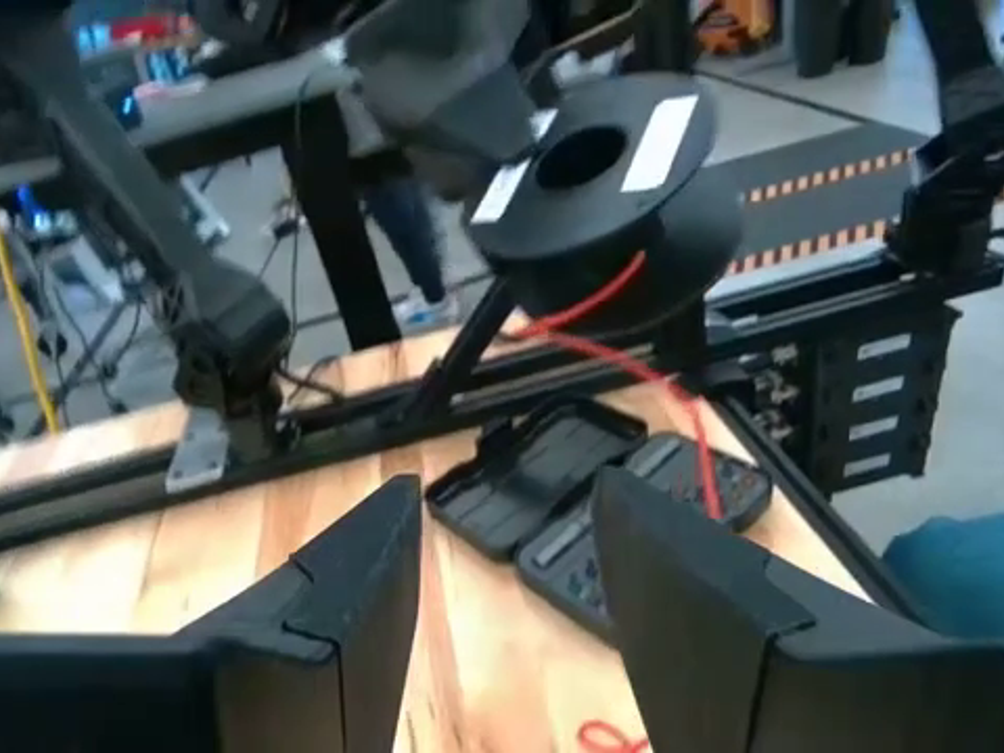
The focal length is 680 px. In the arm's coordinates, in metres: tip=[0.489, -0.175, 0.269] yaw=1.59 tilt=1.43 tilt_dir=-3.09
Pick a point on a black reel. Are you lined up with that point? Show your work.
Black reel: at (603, 178)
Going straight down, the gripper lands: below the picture
Gap right in the picture: about 0.032 m
Gap up in the picture: about 0.077 m
Picture right, in the arm's axes = (cos(yaw), sin(yaw)) = (cos(1.59), sin(1.59)) = (-0.019, 1.000)
Picture up, in the arm's axes = (-sin(yaw), cos(yaw)) = (-1.000, -0.019)
Move = gap right * picture right + gap up * picture up = 0.032 * (-0.019, 1.000) + 0.077 * (-1.000, -0.019) = (-0.078, 0.031) m
New position = tip + move = (0.489, -0.175) + (-0.078, 0.031) = (0.411, -0.144) m
Distance to move = sqrt((-0.078)^2 + 0.031^2) = 0.084 m
Lined up (within 0.02 m)? 0.084 >= 0.02, so no
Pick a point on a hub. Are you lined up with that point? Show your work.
Hub: at (624, 300)
Going straight down, the gripper lands: below the picture
Gap right in the picture: about 0.033 m
Gap up in the picture: about 0.073 m
Picture right, in the arm's axes = (cos(yaw), sin(yaw)) = (cos(1.59), sin(1.59)) = (-0.019, 1.000)
Picture up, in the arm's axes = (-sin(yaw), cos(yaw)) = (-1.000, -0.019)
Move = gap right * picture right + gap up * picture up = 0.033 * (-0.019, 1.000) + 0.073 * (-1.000, -0.019) = (-0.074, 0.032) m
New position = tip + move = (0.489, -0.175) + (-0.074, 0.032) = (0.415, -0.143) m
Distance to move = sqrt((-0.074)^2 + 0.032^2) = 0.081 m
Lined up (within 0.02 m)? 0.081 >= 0.02, so no
